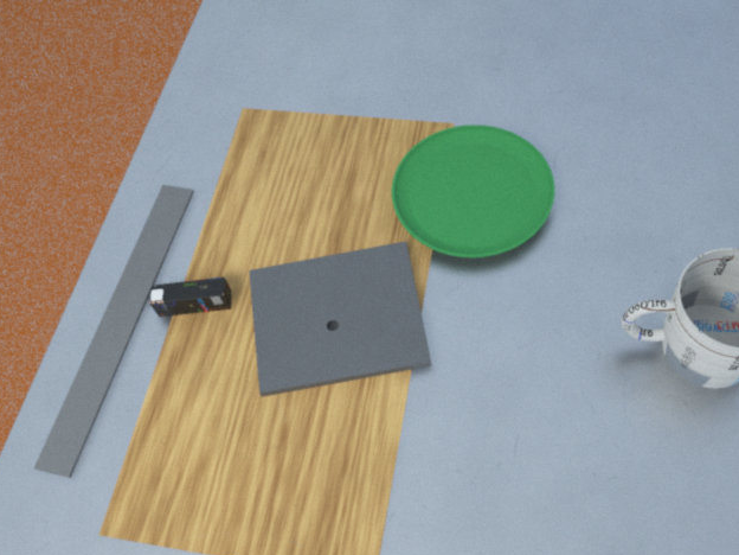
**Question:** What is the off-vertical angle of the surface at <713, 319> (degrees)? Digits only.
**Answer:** 90

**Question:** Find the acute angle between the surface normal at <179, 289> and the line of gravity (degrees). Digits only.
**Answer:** 0

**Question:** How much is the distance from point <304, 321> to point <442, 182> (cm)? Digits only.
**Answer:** 19.2

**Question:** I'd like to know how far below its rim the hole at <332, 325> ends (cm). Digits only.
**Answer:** 0.8

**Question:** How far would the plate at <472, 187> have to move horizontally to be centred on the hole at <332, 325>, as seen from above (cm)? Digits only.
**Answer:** 18.6

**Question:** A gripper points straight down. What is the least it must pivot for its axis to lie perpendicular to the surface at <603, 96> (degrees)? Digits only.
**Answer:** 0

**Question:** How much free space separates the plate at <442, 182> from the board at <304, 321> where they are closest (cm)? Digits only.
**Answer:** 0.7

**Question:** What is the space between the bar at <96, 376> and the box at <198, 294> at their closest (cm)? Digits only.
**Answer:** 1.3

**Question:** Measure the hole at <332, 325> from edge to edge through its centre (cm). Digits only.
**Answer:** 1.1

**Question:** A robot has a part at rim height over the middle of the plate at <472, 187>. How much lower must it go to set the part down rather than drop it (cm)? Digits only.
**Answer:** 0.9

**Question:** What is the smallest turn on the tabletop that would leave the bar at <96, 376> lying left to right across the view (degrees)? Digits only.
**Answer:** 76

